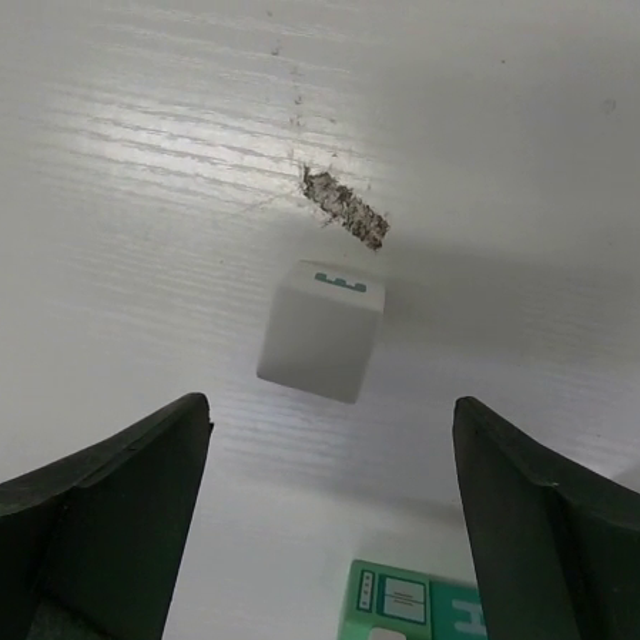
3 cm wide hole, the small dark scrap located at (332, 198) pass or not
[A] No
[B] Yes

[B] Yes

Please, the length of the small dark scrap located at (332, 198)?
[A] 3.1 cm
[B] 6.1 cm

[A] 3.1 cm

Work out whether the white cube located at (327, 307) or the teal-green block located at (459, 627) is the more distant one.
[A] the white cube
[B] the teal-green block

[B] the teal-green block

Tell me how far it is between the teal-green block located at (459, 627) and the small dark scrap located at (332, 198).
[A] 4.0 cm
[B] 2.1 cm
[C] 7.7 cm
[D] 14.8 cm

[D] 14.8 cm

